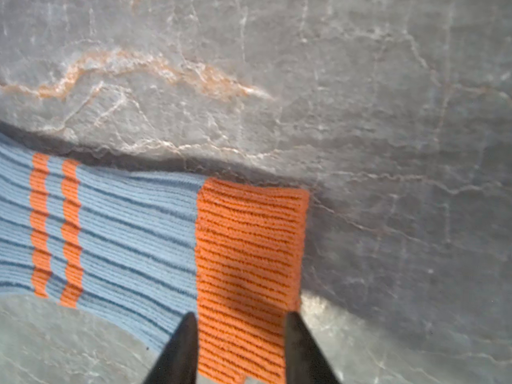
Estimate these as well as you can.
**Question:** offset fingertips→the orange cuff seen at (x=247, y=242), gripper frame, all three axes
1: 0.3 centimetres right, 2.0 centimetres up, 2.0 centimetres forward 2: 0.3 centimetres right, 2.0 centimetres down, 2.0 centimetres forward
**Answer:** 1

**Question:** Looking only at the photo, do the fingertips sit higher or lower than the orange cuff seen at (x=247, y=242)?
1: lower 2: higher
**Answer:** 1

